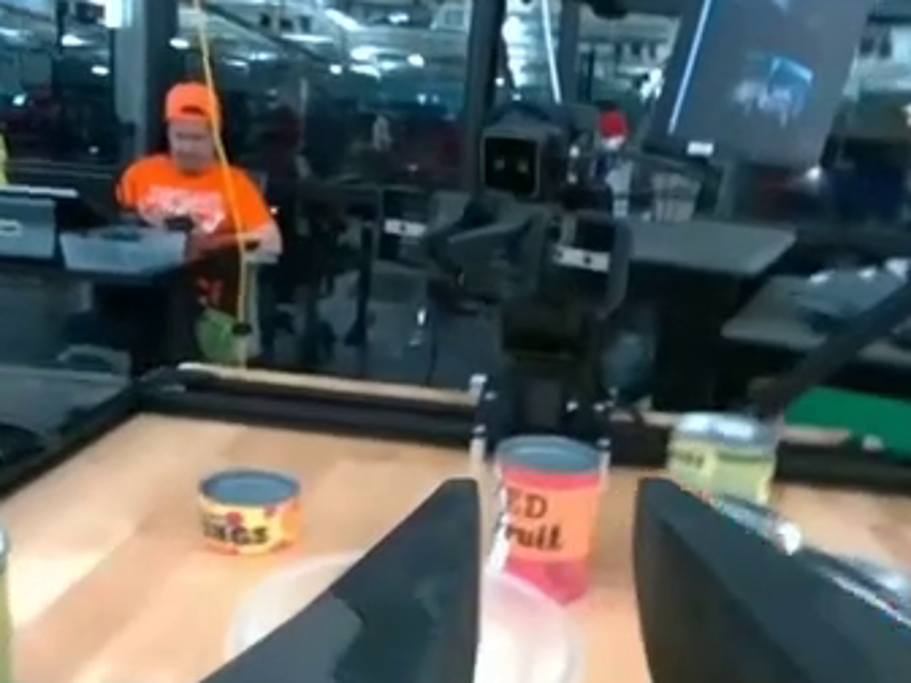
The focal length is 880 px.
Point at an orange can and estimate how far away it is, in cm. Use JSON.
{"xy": [250, 500], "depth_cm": 54.9}
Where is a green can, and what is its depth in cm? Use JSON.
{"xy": [719, 443], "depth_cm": 54.0}
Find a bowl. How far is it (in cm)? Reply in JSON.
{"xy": [532, 646], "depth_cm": 41.9}
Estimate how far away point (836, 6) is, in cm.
128.7
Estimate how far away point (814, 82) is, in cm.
129.6
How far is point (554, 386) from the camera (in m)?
0.751
